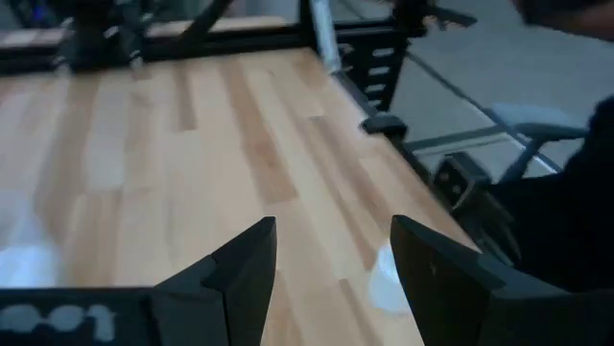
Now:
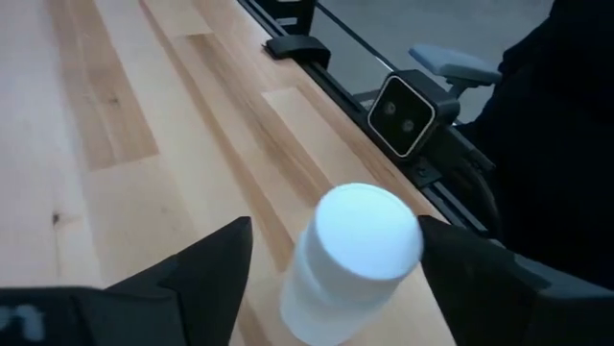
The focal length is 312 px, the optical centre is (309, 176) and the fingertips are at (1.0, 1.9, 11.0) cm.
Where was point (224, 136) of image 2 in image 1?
[335, 189]
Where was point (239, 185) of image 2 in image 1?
[345, 221]
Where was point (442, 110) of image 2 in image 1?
[477, 182]
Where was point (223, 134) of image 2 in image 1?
[334, 187]
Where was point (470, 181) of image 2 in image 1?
[500, 229]
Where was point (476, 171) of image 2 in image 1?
[504, 223]
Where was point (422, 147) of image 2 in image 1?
[467, 204]
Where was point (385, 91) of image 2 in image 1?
[441, 166]
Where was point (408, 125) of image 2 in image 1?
[456, 189]
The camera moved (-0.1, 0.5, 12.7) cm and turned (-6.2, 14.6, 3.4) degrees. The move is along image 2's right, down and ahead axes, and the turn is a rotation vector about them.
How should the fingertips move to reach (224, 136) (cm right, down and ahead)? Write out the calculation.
In image 1: (335, 189)
Lens distortion: small
Without the rotation = (335, 189) rotated by (6.2, -14.6, -3.4) degrees = (255, 156)
Disparity in x = 255 - 224 = 31 px
Pixels from centre = 255 - 309 = -54 px
Depth = (focal length * move right - pixels from centre * move ahead) / disparity = (312 * (-0.1) - (-54) * 12.7) / 31 = (-31.2 - (-685.8)) / 31 = 654.6 / 31 = 21.1 cm
Right of the camera = (x - centre x) * depth / focal length = (224 - 309) * 21.1 / 312 = -5.7 cm
Down from the camera = (y - centre y) * depth / focal length = (136 - 176) * 21.1 / 312 = -2.7 cm
From the fingertips = (right, down, depth) - fingertips = (-5.7, -2.7, 21.1) - (1.0, 1.9, 11.0) = (-6.7, -4.6, 10.1) cm
If I closed now, would that point be between the fingertips? no
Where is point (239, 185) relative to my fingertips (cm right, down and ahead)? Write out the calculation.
In image 1: (345, 221)
Lens distortion: small
Without the rotation = (345, 221) rotated by (6.2, -14.6, -3.4) degrees = (267, 187)
Disparity in x = 267 - 239 = 28 px
Pixels from centre = 267 - 309 = -42 px
Depth = (focal length * move right - pixels from centre * move ahead) / disparity = (312 * (-0.1) - (-42) * 12.7) / 28 = (-31.2 - (-533.4)) / 28 = 502.2 / 28 = 17.9 cm
Right of the camera = (x - centre x) * depth / focal length = (239 - 309) * 17.9 / 312 = -4.0 cm
Down from the camera = (y - centre y) * depth / focal length = (185 - 176) * 17.9 / 312 = 0.5 cm
From the fingertips = (right, down, depth) - fingertips = (-4.0, 0.5, 17.9) - (1.0, 1.9, 11.0) = (-5.0, -1.4, 6.9) cm
If I closed now, would that point be between the fingertips? no
